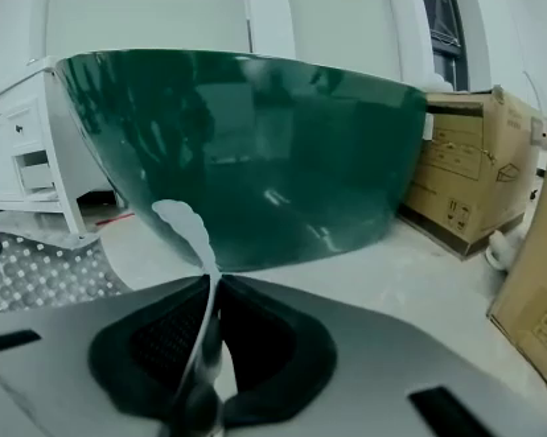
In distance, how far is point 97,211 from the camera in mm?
874

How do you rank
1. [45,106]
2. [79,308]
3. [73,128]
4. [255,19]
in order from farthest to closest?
[255,19] → [73,128] → [45,106] → [79,308]

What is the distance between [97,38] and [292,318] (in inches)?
69.92

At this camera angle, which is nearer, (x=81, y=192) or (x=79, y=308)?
(x=79, y=308)

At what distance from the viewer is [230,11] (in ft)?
2.630

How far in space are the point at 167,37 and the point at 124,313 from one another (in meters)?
1.466

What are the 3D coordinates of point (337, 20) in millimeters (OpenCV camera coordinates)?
(512, -1208, 924)

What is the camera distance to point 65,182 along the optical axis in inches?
20.16

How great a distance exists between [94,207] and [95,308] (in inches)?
53.15

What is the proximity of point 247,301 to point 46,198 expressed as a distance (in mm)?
1018

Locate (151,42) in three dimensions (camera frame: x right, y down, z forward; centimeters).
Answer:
(-70.7, -109.1, 77.3)

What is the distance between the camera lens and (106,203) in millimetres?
988

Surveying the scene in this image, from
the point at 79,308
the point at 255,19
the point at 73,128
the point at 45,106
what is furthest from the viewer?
the point at 255,19

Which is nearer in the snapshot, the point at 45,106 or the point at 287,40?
the point at 45,106

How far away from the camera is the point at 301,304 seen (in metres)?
0.084

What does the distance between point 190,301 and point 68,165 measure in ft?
3.054

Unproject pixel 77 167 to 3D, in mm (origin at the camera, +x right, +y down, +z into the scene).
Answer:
(-843, -190, 577)

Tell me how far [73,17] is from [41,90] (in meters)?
1.131

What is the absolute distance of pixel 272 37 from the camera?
32.48 inches

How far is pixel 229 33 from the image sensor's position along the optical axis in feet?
2.849

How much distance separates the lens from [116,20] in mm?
625

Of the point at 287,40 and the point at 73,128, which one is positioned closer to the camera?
the point at 73,128

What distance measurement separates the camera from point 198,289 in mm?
95
